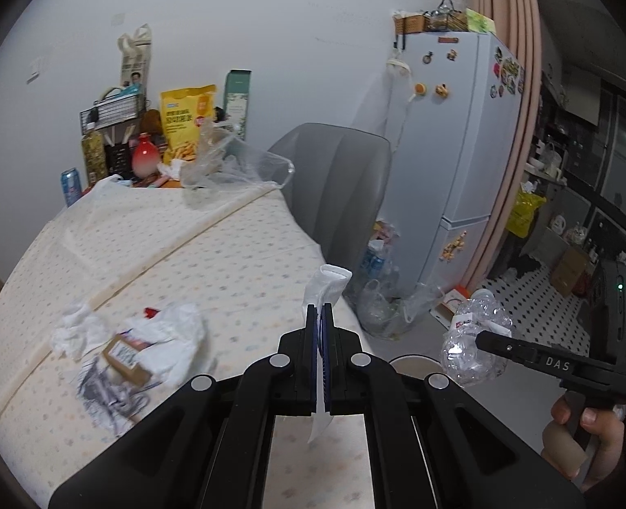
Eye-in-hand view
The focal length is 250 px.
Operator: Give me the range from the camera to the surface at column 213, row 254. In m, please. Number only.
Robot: 0.377
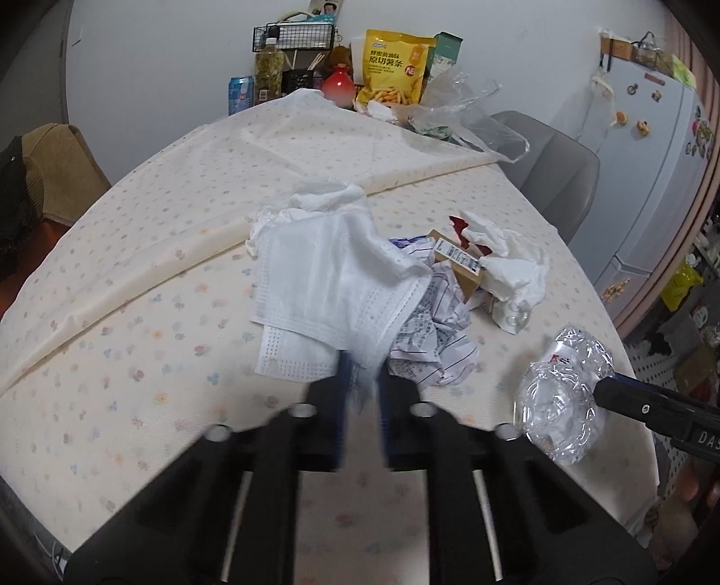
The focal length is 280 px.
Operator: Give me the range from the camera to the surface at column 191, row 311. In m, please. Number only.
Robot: 0.162
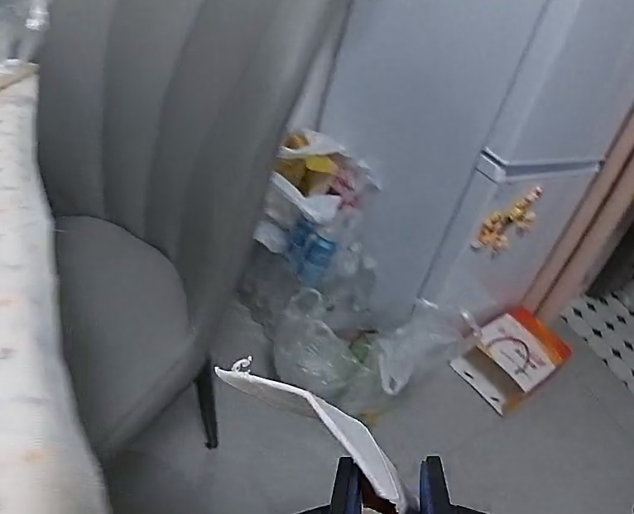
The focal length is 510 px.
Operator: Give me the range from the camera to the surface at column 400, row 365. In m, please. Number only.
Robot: 0.922
